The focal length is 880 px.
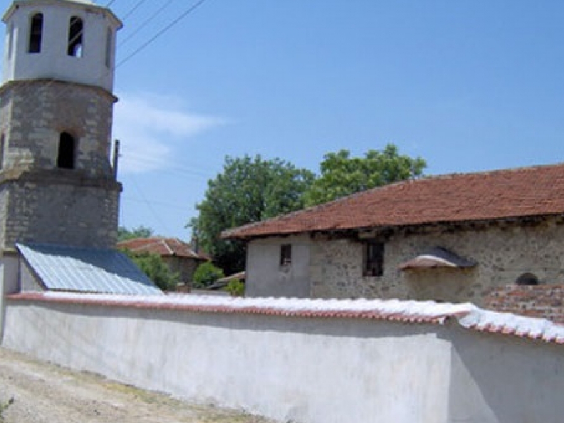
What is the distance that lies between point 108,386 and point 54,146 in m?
12.6

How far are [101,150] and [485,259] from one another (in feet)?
45.8

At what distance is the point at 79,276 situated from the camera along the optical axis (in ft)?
83.4

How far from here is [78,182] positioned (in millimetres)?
27668

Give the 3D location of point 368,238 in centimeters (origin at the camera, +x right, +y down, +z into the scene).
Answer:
(215, 67, 2196)

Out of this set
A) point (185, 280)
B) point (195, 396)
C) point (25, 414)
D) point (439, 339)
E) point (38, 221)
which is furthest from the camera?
point (185, 280)

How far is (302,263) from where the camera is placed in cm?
2324

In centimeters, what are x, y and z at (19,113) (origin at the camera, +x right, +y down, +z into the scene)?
(-828, -308, 2752)

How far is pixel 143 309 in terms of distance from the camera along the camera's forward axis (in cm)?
1718

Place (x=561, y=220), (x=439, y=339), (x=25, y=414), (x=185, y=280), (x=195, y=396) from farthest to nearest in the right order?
(x=185, y=280), (x=561, y=220), (x=195, y=396), (x=25, y=414), (x=439, y=339)

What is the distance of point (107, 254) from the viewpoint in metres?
27.9

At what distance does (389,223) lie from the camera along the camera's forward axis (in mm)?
21165

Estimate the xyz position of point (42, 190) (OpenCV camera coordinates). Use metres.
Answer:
(-7.45, -0.64, 27.16)

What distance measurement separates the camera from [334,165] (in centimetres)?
4894

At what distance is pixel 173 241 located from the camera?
197 ft

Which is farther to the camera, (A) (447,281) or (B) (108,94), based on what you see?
(B) (108,94)

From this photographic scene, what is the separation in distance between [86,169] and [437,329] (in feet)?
64.2

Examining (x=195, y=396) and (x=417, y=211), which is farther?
(x=417, y=211)

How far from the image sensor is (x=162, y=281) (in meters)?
46.3

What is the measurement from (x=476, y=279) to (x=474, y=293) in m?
0.33

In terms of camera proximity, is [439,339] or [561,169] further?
[561,169]

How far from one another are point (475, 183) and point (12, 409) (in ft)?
44.1

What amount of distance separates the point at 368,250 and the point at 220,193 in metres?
41.3
